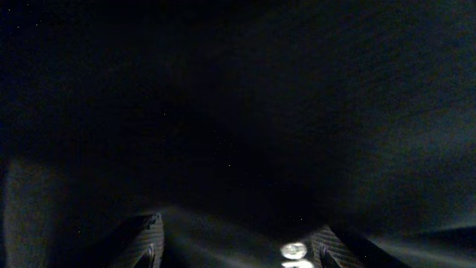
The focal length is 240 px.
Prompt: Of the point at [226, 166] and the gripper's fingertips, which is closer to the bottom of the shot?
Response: the gripper's fingertips

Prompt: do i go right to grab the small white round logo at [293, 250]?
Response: yes

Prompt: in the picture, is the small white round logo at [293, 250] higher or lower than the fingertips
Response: lower

